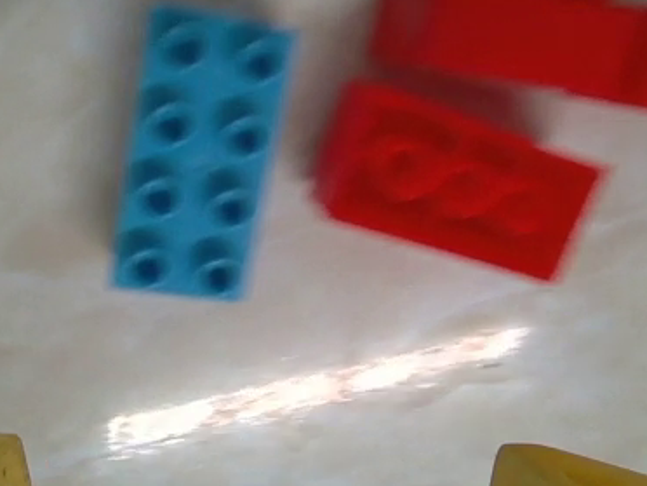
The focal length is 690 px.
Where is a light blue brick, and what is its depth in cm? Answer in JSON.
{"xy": [204, 148], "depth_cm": 15.0}
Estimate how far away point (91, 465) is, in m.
0.191
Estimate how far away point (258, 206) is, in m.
0.155
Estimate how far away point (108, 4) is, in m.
0.157
